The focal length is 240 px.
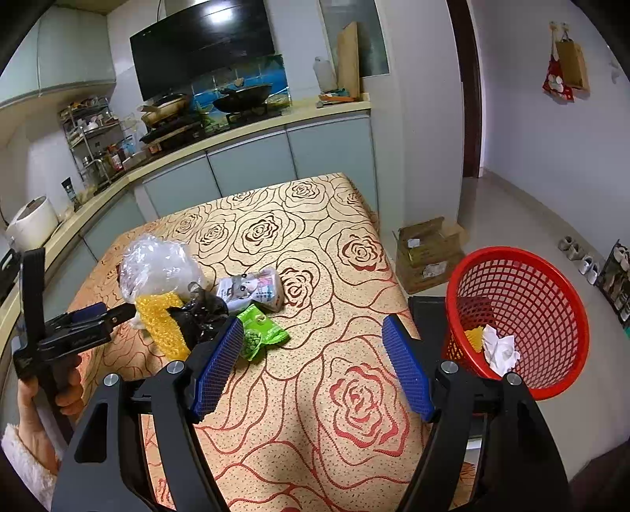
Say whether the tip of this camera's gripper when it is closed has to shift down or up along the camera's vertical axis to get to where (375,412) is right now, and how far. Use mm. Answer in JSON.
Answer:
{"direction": "down", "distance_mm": 78}

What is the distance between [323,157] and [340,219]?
78.4cm

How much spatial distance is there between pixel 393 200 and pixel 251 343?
38.95 inches

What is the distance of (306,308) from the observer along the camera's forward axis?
0.799ft

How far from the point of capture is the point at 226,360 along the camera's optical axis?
0.092 meters

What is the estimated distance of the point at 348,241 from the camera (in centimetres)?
31.4

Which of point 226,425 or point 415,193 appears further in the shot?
point 415,193

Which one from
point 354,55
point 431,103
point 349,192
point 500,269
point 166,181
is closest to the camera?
point 500,269

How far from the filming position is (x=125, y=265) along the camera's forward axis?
19.5 cm

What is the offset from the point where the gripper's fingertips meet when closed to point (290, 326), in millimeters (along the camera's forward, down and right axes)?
(100, 30, -23)

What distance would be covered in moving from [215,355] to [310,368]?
0.126 meters

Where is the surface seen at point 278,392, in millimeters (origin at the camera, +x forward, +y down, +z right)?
(177, 111, -28)

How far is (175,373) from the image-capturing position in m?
0.069

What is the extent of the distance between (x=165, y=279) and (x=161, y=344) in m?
0.076

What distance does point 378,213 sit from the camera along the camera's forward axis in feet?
4.170

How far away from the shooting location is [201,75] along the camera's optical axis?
1007 millimetres

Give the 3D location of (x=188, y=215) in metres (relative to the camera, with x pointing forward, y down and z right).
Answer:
(0.501, -0.100, -0.286)

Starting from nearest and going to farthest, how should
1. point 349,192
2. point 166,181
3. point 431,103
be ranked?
point 349,192 → point 431,103 → point 166,181

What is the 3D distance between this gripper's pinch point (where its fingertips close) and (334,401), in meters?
0.083

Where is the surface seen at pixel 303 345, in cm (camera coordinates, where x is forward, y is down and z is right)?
(21.0, 7.9, -0.9)

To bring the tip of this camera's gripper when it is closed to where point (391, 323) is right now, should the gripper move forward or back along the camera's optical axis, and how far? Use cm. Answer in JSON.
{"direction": "back", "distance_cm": 2.2}

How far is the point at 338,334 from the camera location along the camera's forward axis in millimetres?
213

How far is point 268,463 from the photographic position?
129 mm

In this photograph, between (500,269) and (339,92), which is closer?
(500,269)

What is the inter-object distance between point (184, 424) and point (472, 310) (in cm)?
37.8

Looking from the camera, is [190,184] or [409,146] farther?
[190,184]

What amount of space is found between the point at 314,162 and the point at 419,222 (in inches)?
21.56
